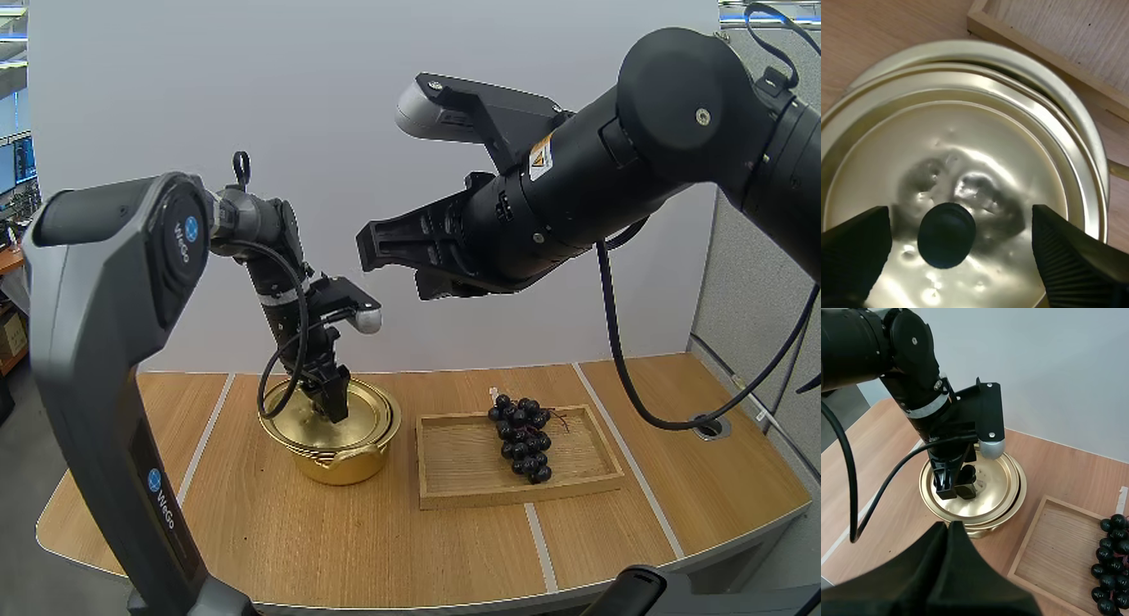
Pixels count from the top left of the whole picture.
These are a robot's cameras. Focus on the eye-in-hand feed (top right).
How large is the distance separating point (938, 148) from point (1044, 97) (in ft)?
0.208

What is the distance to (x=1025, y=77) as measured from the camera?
12.9 centimetres

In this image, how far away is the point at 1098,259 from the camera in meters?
0.068

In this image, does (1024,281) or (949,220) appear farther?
(1024,281)

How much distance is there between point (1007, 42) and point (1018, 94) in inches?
2.76

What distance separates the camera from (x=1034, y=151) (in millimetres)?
139

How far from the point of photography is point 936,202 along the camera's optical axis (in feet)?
0.455

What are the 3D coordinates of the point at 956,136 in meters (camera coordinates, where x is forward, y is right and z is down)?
(0.138, -0.010, -0.010)

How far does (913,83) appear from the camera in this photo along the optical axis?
127 millimetres

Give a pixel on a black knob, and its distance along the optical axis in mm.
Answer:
(947, 234), 118 mm

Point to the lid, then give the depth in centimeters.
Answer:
(970,160), 13.8 centimeters

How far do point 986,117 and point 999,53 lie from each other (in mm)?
34

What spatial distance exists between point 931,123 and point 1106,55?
0.149m

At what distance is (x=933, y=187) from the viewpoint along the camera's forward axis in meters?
0.139

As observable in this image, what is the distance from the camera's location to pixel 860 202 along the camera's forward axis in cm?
14.1

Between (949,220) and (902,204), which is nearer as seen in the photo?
(949,220)

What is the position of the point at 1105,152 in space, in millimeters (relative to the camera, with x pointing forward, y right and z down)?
(131, 70, -1)

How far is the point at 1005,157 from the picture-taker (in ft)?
0.456

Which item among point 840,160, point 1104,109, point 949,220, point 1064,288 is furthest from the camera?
point 1104,109
